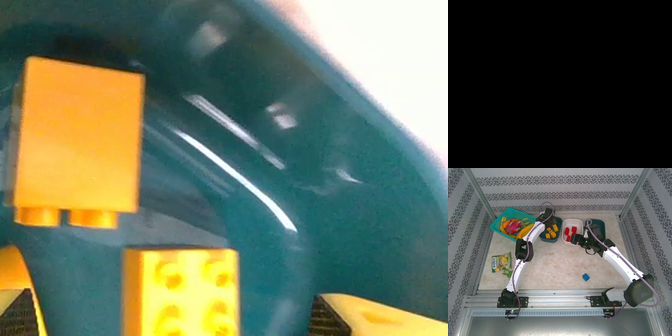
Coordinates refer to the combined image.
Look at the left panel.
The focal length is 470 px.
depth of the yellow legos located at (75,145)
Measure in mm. Looks like 126 millimetres.
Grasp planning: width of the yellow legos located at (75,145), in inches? Around 1.3 inches across.
